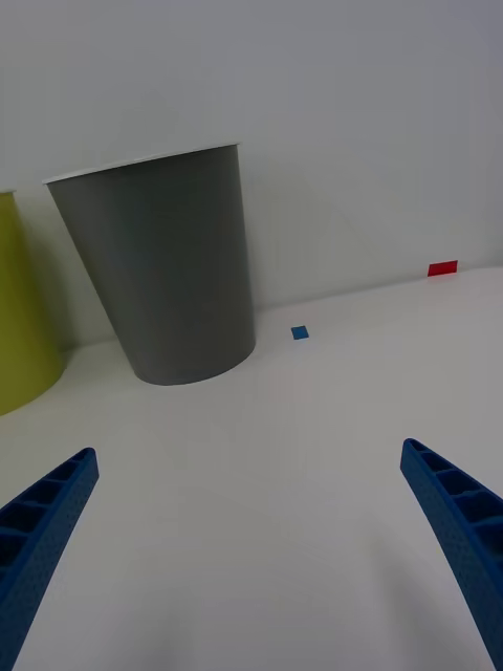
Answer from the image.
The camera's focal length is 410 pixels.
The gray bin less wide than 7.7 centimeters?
Nope
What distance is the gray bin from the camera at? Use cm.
About 38.8 centimeters
